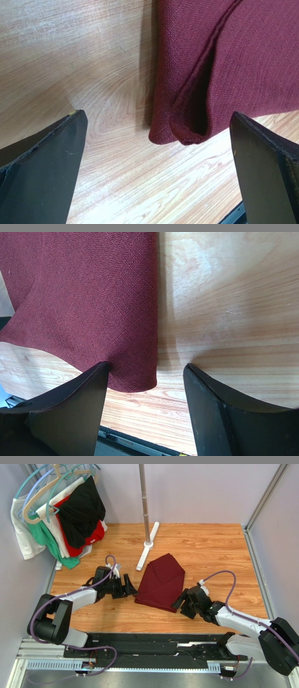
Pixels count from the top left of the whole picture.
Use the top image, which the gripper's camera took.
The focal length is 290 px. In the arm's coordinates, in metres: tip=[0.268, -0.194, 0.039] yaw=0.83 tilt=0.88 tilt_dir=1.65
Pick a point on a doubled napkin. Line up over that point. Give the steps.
Doubled napkin: at (245, 34)
Spot straight below the gripper: (121, 102)
Gap right in the image ≈ 0.105 m
Gap up in the image ≈ 0.035 m
Image right, in the arm's axes = (cos(yaw), sin(yaw)) = (cos(0.83), sin(0.83)) = (0.675, 0.738)
Image up, in the arm's axes = (-sin(yaw), cos(yaw)) = (-0.738, 0.675)
Move = gap right · image right + gap up · image up = 0.105 · (0.675, 0.738) + 0.035 · (-0.738, 0.675) = (0.045, 0.101) m
Goal = tip + move = (0.268, -0.194) + (0.045, 0.101) = (0.313, -0.093) m
Length of the move = √(0.045² + 0.101²) = 0.111 m
Lined up before the move (within 0.02 m)? 0.111 ≥ 0.02, so no
